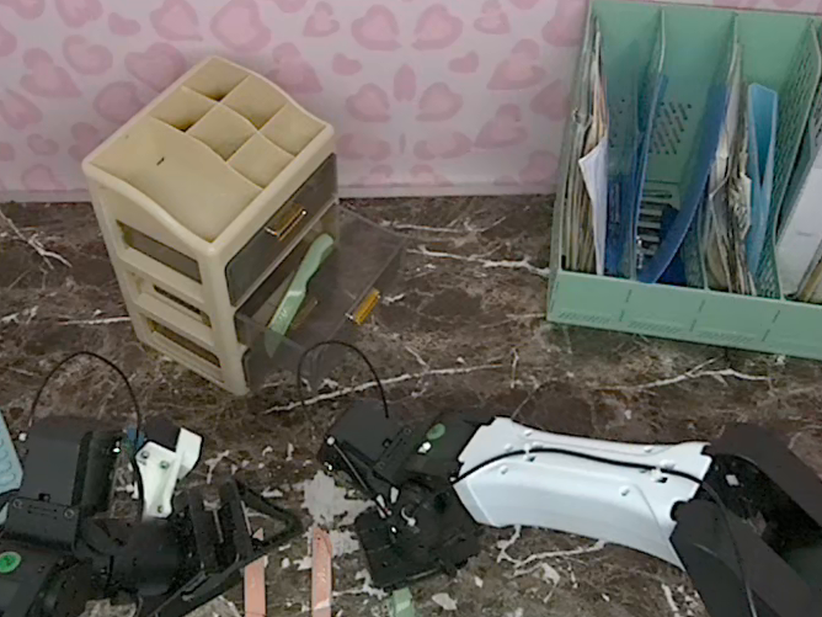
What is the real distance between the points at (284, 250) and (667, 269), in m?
0.42
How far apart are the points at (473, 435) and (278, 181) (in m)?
0.35
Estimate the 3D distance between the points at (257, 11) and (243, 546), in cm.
64.4
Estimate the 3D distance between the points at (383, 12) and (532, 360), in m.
0.44
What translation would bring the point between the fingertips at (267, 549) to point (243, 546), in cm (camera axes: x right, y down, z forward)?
-0.8, -3.3, -9.9
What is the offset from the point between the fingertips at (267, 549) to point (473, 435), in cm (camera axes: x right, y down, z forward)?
15.9, -11.4, -10.4
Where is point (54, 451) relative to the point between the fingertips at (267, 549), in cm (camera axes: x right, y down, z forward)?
-12.8, -11.2, -15.0
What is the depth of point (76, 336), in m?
1.09
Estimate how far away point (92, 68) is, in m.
1.12
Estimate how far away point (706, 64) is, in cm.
107.6
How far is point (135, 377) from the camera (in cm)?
105.3
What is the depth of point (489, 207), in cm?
122.7
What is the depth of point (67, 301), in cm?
113.1
